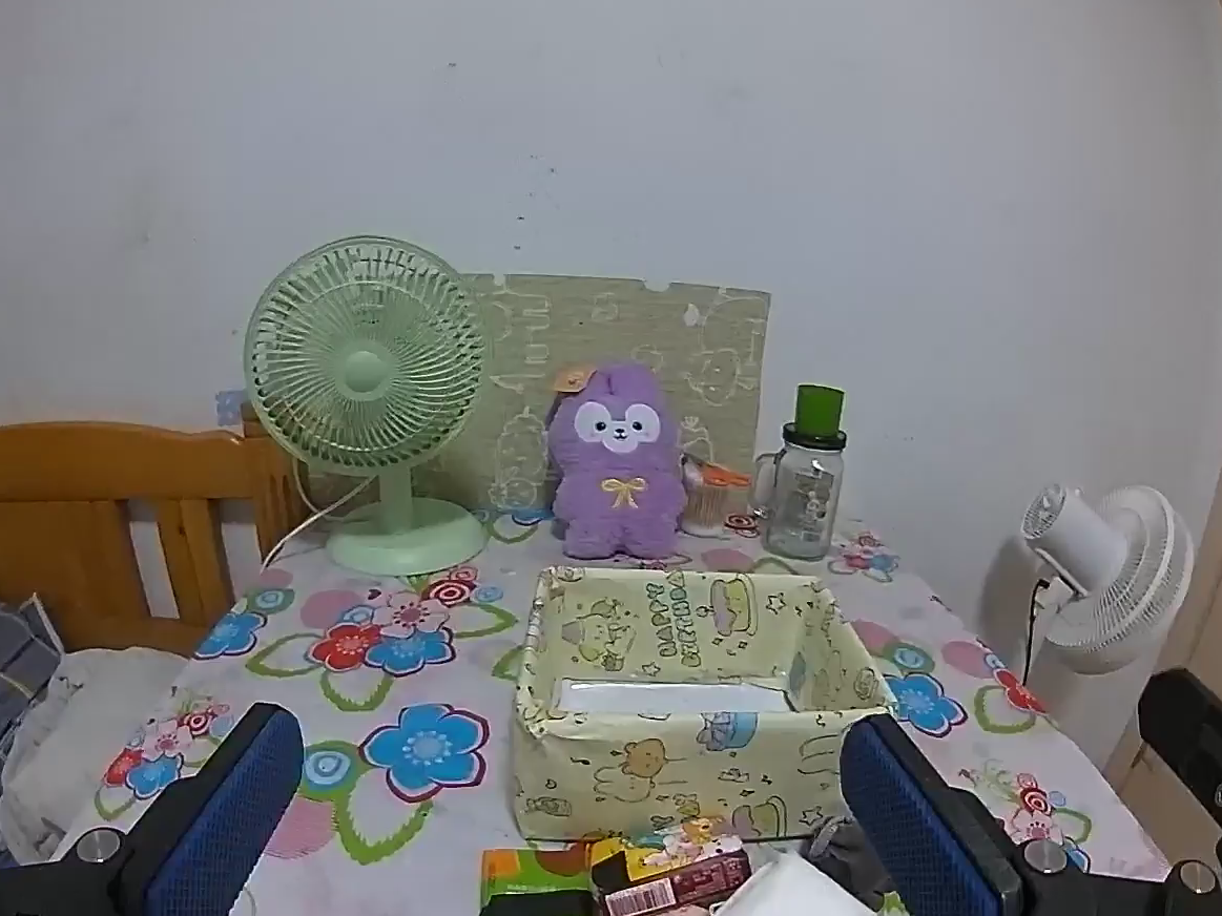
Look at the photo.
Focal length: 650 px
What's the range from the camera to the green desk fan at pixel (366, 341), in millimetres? 497 mm, roughly.
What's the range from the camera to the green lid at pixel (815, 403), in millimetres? 634 mm, roughly.
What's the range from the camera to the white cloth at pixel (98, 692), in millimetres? 529 mm, roughly.
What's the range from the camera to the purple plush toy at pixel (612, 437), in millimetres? 674 mm, roughly.
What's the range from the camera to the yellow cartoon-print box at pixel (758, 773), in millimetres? 300 mm, roughly.
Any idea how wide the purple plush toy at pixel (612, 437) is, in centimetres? Maybe 13 cm.
